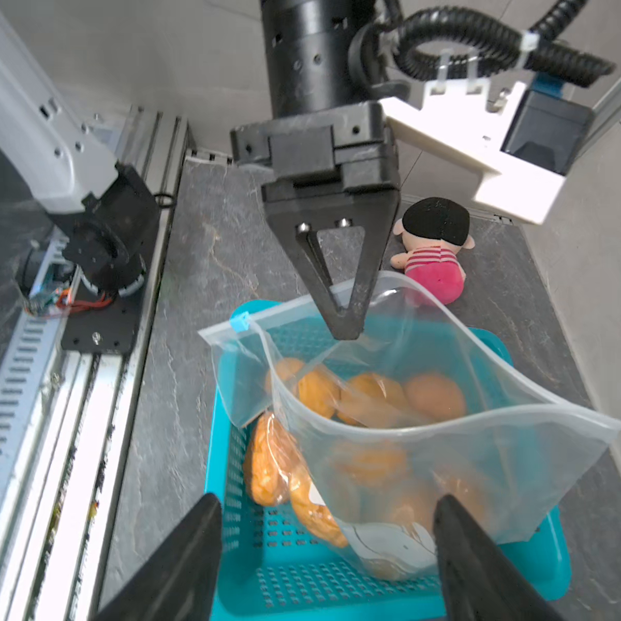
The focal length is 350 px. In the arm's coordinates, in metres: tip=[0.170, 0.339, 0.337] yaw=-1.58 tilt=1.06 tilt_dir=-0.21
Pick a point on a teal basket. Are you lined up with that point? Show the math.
Teal basket: at (284, 576)
Where the gripper would land, going straight down: (228, 533)
Offset right in the image: about 0.052 m
Offset up in the image: about -0.033 m
Image right, in the arm's axes = (cos(yaw), sin(yaw)) = (cos(-1.58), sin(-1.58)) = (-0.009, -1.000)
Image up, in the arm's axes = (-sin(yaw), cos(yaw)) = (1.000, -0.009)
Move = offset right * image right + offset up * image up = 0.052 * (-0.009, -1.000) + (-0.033) * (1.000, -0.009) = (-0.033, -0.052) m
New position = tip + move = (0.170, 0.339) + (-0.033, -0.052) = (0.137, 0.287) m
Length of the move = sqrt((-0.033)^2 + (-0.052)^2) = 0.062 m
Lined up (within 0.02 m)? 0.062 >= 0.02, so no
